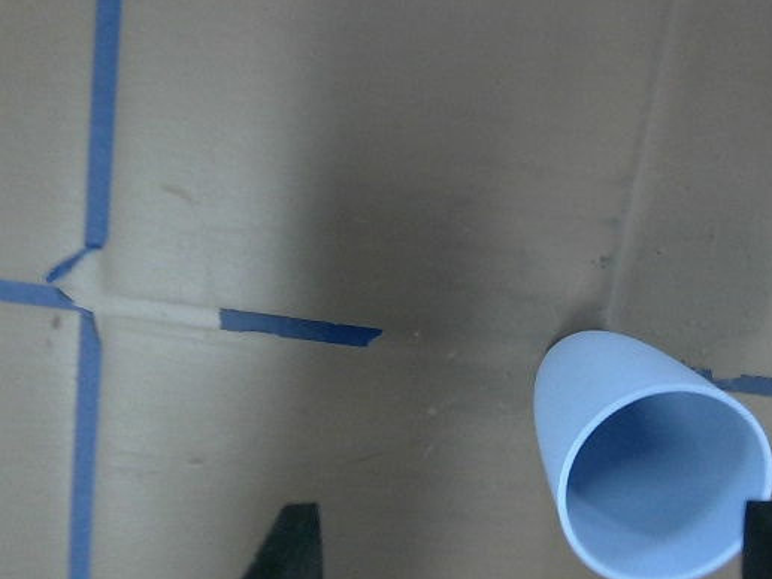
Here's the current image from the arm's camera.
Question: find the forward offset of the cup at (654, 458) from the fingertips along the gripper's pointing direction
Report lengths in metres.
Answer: 0.158

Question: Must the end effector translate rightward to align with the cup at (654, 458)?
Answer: yes

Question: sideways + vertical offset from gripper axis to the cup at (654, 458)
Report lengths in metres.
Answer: right: 0.068, down: 0.052

